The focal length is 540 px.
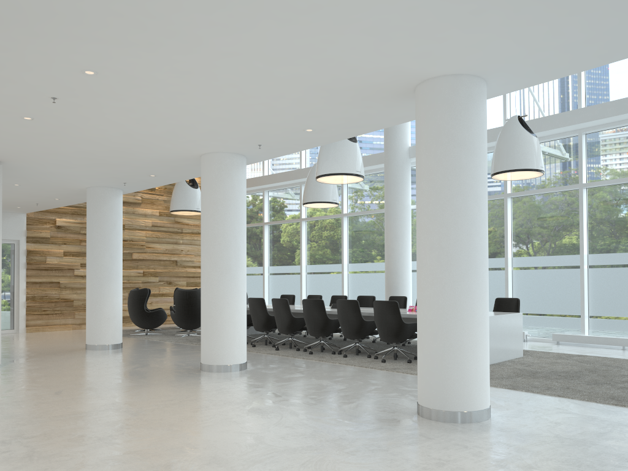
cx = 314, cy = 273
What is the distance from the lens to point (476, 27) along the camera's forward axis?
13.0 feet

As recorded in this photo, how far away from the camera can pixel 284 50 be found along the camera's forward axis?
4351 mm

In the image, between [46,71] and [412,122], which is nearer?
[46,71]

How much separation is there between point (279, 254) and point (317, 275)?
170cm

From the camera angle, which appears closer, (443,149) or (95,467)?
(95,467)

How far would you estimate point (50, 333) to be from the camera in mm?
13754

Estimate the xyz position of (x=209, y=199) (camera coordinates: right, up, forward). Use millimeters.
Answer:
(-1480, 1041, 7696)

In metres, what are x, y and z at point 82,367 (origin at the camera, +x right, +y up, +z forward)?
(-3.45, -1.41, 8.11)

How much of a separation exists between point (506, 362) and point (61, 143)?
23.2ft

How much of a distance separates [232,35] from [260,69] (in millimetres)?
670

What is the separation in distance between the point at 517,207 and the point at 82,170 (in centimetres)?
879

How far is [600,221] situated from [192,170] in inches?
309

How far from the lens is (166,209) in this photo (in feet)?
55.6

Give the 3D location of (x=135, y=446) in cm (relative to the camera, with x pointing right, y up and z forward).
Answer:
(-136, -132, 414)

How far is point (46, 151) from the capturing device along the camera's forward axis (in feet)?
25.0

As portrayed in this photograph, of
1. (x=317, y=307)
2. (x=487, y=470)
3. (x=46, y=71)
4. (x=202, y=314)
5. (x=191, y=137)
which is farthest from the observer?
(x=317, y=307)

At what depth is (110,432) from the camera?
4.54 meters

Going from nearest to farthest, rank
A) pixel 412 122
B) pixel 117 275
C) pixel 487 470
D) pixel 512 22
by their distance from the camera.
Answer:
pixel 487 470 < pixel 512 22 < pixel 117 275 < pixel 412 122

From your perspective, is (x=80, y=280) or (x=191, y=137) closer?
(x=191, y=137)

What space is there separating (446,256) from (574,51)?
193 centimetres

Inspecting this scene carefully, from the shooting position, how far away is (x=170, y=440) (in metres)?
4.32

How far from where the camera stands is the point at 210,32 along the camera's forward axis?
4.04 m

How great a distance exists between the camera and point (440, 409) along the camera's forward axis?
4.85 m
